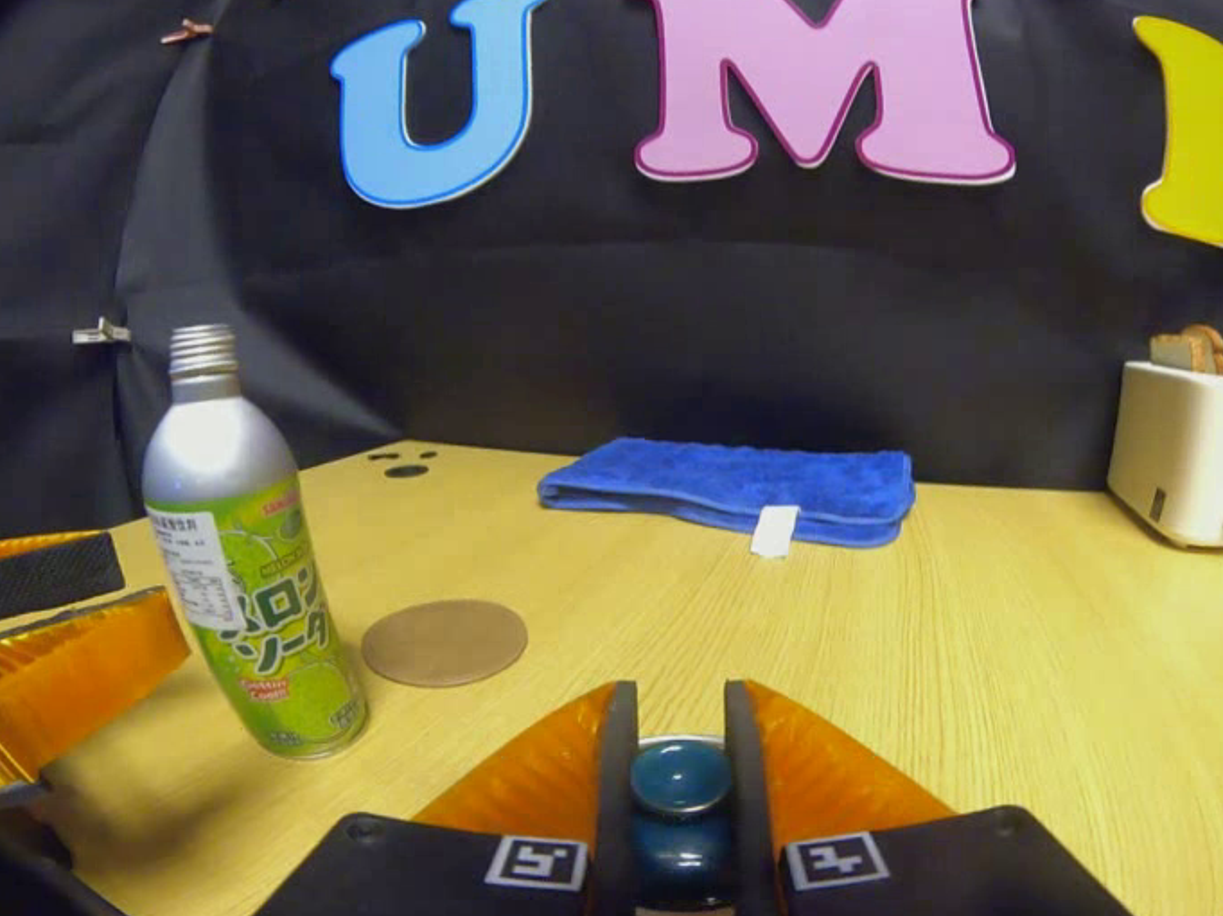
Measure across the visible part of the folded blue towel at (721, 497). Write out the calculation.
Physical size ~ 38.1 cm
Opposite edges: (539, 489), (910, 507)
Apparent size = sqrt((910 - 539)**2 + (507 - 489)**2) = 371 px
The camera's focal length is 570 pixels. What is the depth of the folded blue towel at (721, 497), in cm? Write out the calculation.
Depth = focal length * physical size / apparent size = 570 * 38.1 / 371 = 58.5 cm
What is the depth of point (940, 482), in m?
0.641
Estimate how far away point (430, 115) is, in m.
0.576
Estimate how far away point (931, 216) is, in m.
0.511
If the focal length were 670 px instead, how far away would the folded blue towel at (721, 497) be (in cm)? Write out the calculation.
Depth = focal length * physical size / apparent size = 670 * 38.1 / 371 = 68.8 cm
